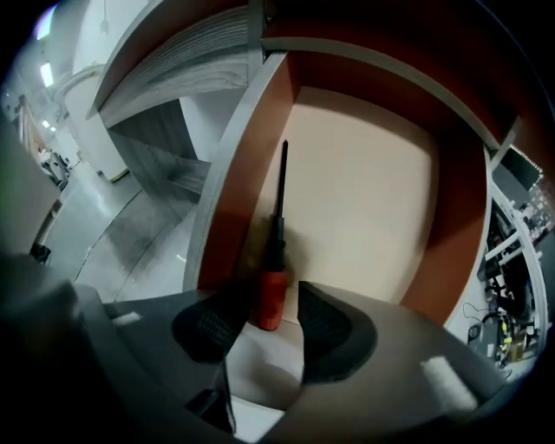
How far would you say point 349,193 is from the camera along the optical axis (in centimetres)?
9.2

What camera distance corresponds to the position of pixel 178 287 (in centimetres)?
52.2

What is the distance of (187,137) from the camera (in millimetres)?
560

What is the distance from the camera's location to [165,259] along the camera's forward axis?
59.4 cm

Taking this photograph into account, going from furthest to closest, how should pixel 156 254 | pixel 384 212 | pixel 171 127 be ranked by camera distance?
pixel 156 254
pixel 171 127
pixel 384 212

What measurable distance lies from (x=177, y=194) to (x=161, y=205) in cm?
10.6

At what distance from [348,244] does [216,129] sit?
665 mm

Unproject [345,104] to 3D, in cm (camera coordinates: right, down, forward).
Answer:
(6.2, -10.3, 8.7)

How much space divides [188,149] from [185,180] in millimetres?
222

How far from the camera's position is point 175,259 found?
60.1 cm

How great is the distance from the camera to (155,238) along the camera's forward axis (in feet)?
2.159

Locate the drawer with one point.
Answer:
(364,199)

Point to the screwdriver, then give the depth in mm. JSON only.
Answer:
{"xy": [277, 242], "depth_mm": 103}

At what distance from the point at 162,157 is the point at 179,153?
4.10 inches

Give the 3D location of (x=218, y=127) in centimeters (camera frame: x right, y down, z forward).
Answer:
(-25.3, -40.0, 48.3)

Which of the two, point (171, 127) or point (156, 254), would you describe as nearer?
point (171, 127)

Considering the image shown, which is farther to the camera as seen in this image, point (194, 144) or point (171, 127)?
point (194, 144)

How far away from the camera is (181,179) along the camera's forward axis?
542 millimetres

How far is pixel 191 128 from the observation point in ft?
1.682
